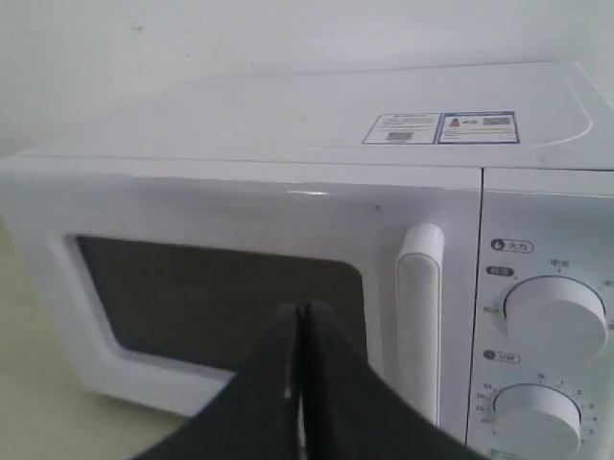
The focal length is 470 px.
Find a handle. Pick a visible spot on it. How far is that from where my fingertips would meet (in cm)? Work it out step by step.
Where the fingertips would meet: at (303, 334), depth ≈ 12.0 cm
Handle: at (420, 256), depth ≈ 22.6 cm
Forward = object depth − fingertip depth = 22.6 − 12.0 = 10.6 cm
Right of the fingertips ≈ 5.6 cm
Down from the fingertips ≈ -0.9 cm
Distance = √(forward² + right² + down²) = √(10.6² + 5.6² + (-0.9)²) = 12.0 cm
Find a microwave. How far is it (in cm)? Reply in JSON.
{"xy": [432, 201], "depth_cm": 24.1}
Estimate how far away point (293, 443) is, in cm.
6.5
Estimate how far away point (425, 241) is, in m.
0.23
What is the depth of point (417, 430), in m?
0.07
